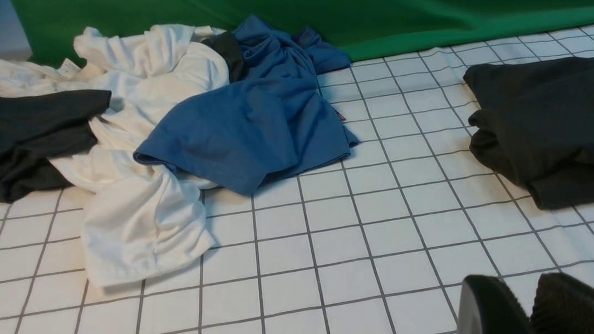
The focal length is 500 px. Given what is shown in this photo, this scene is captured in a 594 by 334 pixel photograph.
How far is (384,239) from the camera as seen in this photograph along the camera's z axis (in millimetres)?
450

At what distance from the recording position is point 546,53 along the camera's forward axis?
670mm

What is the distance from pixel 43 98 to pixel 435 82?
46.1 cm

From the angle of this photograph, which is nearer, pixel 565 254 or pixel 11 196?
pixel 565 254

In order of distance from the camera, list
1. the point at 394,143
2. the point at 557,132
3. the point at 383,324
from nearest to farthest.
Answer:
the point at 383,324 < the point at 557,132 < the point at 394,143

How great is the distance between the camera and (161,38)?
63.1cm

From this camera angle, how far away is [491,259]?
0.418m

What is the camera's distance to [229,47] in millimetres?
629

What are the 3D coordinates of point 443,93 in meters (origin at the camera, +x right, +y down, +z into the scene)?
(0.184, -0.092, 0.626)

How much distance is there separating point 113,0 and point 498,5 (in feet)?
1.635

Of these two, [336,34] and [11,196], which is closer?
[11,196]

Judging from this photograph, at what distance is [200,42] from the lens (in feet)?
2.090

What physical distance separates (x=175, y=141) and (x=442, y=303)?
0.947 ft

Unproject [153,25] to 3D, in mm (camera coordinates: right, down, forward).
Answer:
(-181, -180, 657)

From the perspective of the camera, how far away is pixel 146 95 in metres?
0.583

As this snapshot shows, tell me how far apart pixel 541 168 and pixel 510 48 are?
0.309m

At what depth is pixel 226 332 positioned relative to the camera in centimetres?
39.6

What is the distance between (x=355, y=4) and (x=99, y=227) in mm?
416

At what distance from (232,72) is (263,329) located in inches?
13.17

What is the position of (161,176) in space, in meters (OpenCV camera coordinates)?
(-0.124, 0.009, 0.468)

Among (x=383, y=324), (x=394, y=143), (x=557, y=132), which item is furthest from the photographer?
(x=394, y=143)

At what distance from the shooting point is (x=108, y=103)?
21.52 inches

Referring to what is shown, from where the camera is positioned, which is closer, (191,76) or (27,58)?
(191,76)
